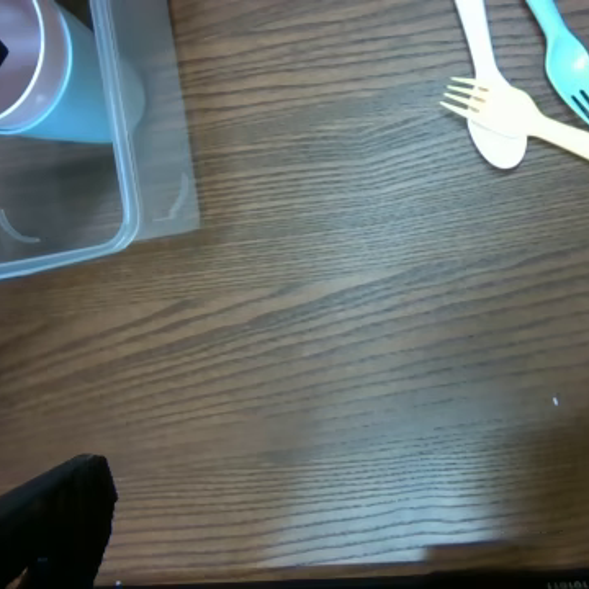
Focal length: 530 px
> distance gripper fingertips→the blue fork seen at [575, 74]?
28.4 cm
> How far would my fingertips travel in a straight line to get to the white spoon?
25.4 cm
